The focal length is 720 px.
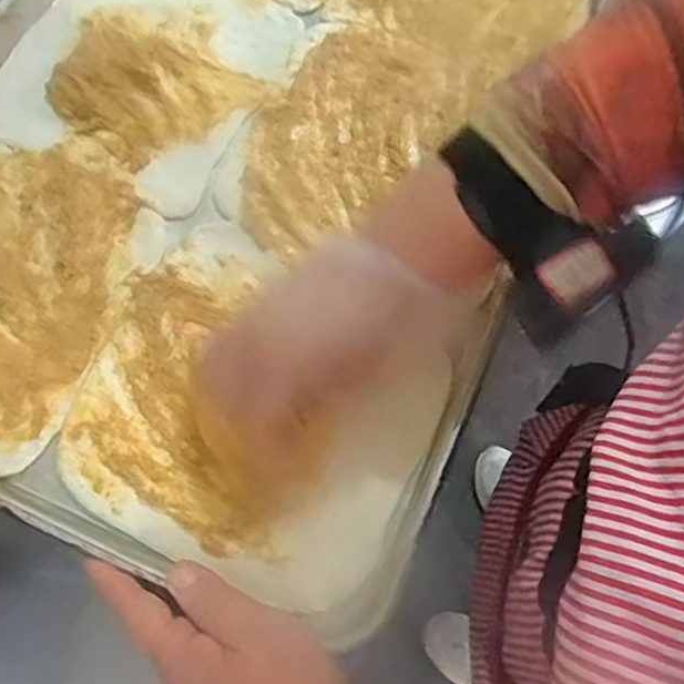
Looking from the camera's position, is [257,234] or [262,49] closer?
[257,234]

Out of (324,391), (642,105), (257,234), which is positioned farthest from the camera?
(257,234)

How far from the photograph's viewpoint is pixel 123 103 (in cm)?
49.3

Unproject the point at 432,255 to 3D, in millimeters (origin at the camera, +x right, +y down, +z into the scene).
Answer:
(41, -40, 326)

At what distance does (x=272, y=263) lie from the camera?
44.3 cm

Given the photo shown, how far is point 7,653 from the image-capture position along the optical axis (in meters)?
0.467

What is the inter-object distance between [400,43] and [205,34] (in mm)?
141

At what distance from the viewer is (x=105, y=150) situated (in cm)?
47.9

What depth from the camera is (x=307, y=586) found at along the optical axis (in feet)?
1.213

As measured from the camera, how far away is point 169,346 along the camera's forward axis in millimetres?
418

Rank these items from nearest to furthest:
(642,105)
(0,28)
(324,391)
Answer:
(642,105) → (324,391) → (0,28)

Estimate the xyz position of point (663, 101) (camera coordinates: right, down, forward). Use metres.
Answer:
(0.130, -0.098, 0.292)

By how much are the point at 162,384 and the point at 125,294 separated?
0.063 metres

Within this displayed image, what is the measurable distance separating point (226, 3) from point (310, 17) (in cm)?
6.4

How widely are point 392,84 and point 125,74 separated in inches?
7.36

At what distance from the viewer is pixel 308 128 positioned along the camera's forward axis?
48.3 centimetres

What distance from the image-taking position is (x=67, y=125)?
48.7 centimetres

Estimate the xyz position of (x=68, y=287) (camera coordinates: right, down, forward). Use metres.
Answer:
(-0.166, -0.033, 0.434)

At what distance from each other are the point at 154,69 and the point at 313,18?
122 millimetres

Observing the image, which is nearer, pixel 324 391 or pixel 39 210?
pixel 324 391

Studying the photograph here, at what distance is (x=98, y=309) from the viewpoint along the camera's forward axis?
42.7 centimetres

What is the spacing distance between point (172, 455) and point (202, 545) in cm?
5.2

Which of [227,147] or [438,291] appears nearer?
[438,291]
